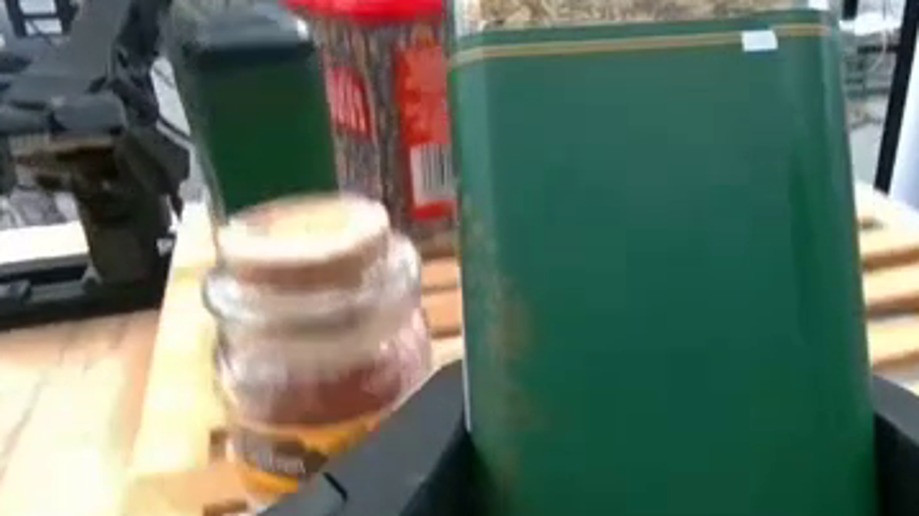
After turning this image 90 degrees to the right, is the green-labelled jar at pixel (661, 278) in the top or bottom half? Return JSON.
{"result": "bottom"}

For someone facing the camera, would it be right to tell them the red-capped jar at pixel (376, 73) is on their right compared to the green-labelled jar at pixel (661, 278)? Return JSON.
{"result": "yes"}

If the rule is 'grab the red-capped jar at pixel (376, 73) unless it is closer to the camera than the green-labelled jar at pixel (661, 278)', should the red-capped jar at pixel (376, 73) be grabbed? Return JSON.
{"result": "yes"}

